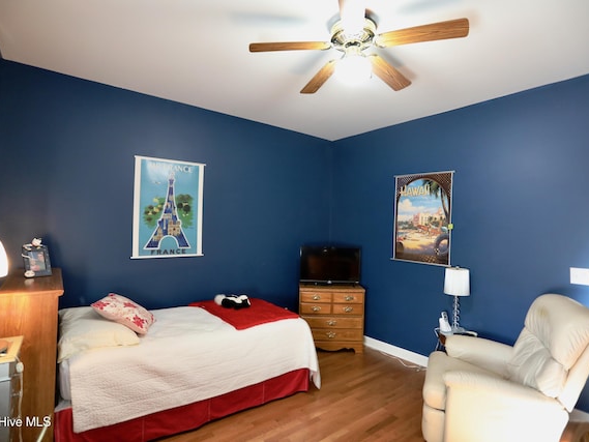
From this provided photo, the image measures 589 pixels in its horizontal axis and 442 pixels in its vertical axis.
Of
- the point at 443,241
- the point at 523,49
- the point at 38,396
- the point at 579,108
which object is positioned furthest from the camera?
the point at 443,241

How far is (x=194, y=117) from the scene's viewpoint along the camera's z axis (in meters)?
3.26

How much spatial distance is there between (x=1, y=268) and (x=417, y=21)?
264cm

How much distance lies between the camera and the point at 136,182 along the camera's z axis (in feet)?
9.57

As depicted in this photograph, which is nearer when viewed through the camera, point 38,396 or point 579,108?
point 38,396

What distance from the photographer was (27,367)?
1712mm

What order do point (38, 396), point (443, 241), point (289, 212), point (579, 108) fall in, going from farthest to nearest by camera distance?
1. point (289, 212)
2. point (443, 241)
3. point (579, 108)
4. point (38, 396)

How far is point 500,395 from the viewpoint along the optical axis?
181cm

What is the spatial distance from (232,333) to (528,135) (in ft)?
9.88

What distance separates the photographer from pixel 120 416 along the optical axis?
193cm

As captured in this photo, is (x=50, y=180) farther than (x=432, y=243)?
No

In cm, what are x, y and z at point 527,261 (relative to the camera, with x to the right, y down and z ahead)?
(200, 35, 270)

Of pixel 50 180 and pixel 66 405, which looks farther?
pixel 50 180

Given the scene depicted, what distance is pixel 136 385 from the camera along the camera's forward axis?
6.51 feet

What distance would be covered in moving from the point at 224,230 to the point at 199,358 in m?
1.55

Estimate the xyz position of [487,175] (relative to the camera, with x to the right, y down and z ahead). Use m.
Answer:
(1.82, -0.43, 2.95)

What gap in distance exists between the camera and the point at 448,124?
10.6 feet

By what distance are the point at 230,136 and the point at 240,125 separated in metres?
0.19

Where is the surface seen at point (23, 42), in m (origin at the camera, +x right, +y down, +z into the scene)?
(-1.91, -1.26, 2.13)

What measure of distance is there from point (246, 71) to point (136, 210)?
1638 millimetres

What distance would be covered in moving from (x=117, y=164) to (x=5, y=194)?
840 millimetres

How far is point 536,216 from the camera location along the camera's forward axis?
8.72ft

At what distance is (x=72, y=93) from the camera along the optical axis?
263cm
